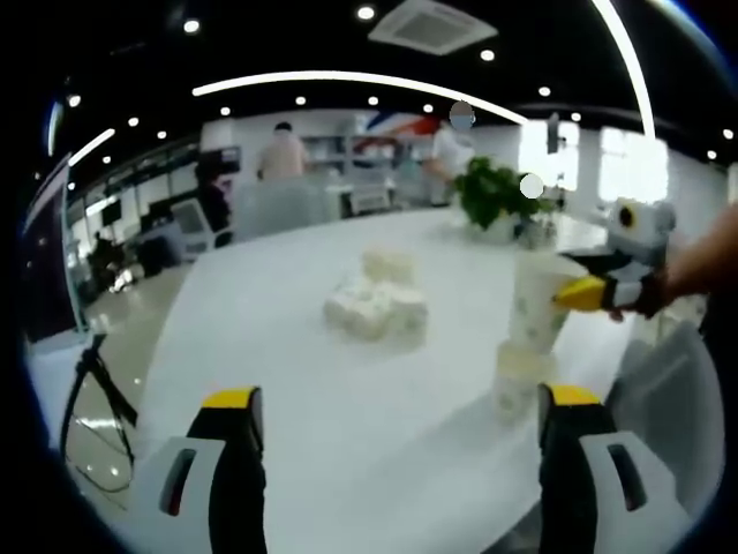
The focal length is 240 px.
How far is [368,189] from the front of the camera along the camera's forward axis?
2.906m

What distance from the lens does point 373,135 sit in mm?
4930

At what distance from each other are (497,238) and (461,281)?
1.257 feet

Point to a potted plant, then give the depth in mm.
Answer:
(492, 192), 694 mm

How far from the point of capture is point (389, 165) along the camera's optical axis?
17.522 ft

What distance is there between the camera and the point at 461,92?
143.02 inches

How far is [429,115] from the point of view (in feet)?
17.698

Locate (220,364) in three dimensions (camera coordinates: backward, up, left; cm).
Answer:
(-31.4, -13.2, 28.3)

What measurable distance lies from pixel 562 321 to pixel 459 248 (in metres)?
0.620

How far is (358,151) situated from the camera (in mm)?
4883

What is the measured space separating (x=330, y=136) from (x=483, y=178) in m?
4.978

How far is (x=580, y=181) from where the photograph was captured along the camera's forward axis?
12.544ft

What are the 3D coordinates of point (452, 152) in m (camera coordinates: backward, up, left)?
(-1.450, 0.875, -0.395)

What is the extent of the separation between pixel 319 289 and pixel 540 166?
239.04 inches

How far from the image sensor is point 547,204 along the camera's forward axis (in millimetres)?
711

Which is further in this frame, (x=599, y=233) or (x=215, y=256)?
(x=599, y=233)

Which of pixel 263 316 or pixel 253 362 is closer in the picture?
pixel 253 362

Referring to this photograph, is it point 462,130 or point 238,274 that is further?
point 462,130

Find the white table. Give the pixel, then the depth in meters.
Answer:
(346, 394), 0.289 meters
